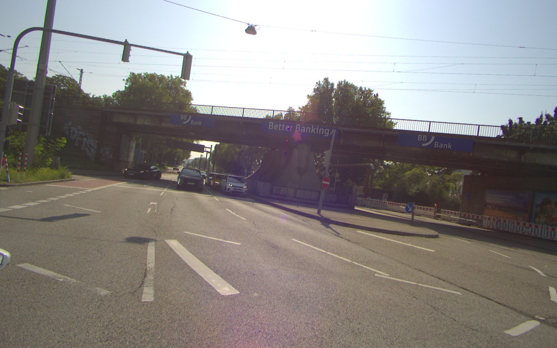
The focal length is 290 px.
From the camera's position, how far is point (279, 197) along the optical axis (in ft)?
68.7

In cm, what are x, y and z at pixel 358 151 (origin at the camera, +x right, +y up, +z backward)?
(750, 278, -2729)

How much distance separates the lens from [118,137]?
3090 centimetres

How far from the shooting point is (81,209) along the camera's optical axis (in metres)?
8.27

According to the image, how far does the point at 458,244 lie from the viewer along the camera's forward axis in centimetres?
1163

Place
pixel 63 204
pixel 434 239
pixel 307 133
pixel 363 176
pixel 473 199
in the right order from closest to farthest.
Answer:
pixel 63 204, pixel 434 239, pixel 307 133, pixel 473 199, pixel 363 176

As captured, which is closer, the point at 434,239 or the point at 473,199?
the point at 434,239

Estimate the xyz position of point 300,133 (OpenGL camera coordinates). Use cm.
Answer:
(174, 391, -2401)

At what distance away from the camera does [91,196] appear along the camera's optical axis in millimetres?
11118

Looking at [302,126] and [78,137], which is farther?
[78,137]

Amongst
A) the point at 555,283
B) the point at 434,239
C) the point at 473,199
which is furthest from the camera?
the point at 473,199

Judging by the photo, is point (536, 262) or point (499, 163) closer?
point (536, 262)

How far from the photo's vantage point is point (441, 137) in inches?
827

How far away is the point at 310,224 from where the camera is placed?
11.6 metres

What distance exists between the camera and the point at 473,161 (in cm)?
2296

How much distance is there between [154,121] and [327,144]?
710 inches

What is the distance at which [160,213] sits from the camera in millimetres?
9374

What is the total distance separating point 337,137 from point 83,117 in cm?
2744

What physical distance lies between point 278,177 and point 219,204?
10.1 meters

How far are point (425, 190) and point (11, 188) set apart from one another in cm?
3752

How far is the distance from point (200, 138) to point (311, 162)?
1612cm

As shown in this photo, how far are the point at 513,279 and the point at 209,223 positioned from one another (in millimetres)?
7856

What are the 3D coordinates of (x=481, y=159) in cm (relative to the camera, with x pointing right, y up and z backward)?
(1657, 173, -2354)
